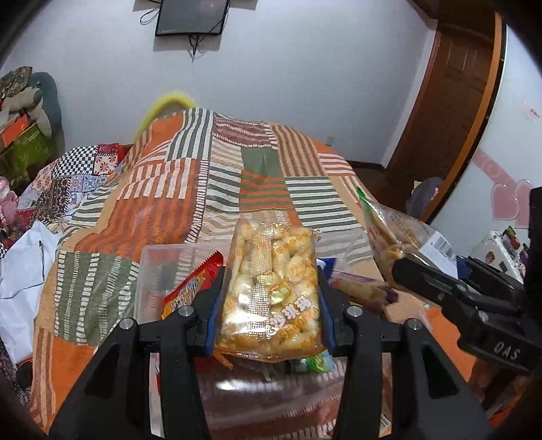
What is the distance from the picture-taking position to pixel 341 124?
1.62 metres

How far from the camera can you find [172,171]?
15.45 inches

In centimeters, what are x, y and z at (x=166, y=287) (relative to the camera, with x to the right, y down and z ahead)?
(-12.0, 7.9, 20.8)

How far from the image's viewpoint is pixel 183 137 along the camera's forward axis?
456 millimetres

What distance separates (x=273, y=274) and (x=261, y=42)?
143.5 centimetres

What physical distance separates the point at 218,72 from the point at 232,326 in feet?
4.60

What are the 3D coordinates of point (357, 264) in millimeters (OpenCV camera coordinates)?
(137, 73, 308)

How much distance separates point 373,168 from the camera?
6.939 feet

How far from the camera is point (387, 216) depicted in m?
0.13

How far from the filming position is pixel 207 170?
16.37 inches

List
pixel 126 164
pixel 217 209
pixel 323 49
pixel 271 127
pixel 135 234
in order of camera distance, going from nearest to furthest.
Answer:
pixel 135 234, pixel 217 209, pixel 126 164, pixel 271 127, pixel 323 49

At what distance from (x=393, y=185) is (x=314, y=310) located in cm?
233.2

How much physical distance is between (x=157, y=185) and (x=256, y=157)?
263 mm

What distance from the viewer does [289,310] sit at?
0.08 metres

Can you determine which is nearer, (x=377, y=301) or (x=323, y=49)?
(x=377, y=301)

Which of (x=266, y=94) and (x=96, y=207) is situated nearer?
(x=96, y=207)

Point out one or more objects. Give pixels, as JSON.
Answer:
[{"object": "clear plastic box", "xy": [149, 271]}, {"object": "wooden door", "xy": [451, 102]}, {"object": "red snack packet", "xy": [193, 288]}]

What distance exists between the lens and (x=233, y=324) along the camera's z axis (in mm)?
77
